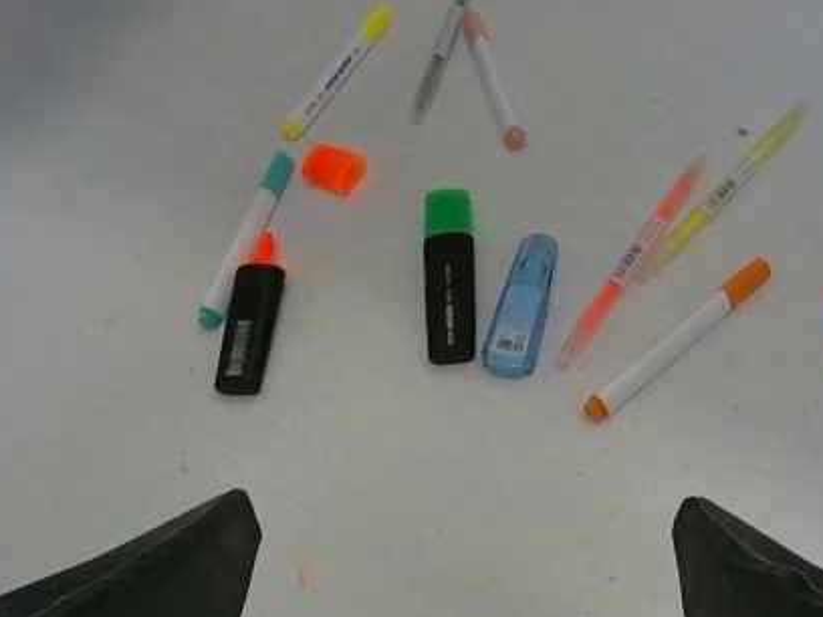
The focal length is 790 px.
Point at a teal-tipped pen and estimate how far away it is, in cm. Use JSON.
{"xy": [247, 238], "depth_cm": 45.4}
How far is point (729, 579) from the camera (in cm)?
11.9
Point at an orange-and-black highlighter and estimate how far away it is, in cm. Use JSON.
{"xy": [251, 319], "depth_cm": 41.7}
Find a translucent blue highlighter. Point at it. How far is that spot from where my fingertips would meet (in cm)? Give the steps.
Where the fingertips would meet: at (463, 515), depth ≈ 14.9 cm
Translucent blue highlighter: at (525, 305), depth ≈ 40.0 cm
Forward = object depth - fingertip depth = 40.0 - 14.9 = 25.1 cm
Right of the fingertips ≈ 2.1 cm
Down from the fingertips ≈ -7.8 cm
Straight-line distance = sqrt(forward^2 + right^2 + down^2) = sqrt(25.1^2 + 2.1^2 + (-7.8)^2) = 26.4 cm
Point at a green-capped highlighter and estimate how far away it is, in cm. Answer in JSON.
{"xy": [446, 275], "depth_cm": 41.3}
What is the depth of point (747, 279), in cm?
39.8
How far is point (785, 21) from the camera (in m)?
0.487
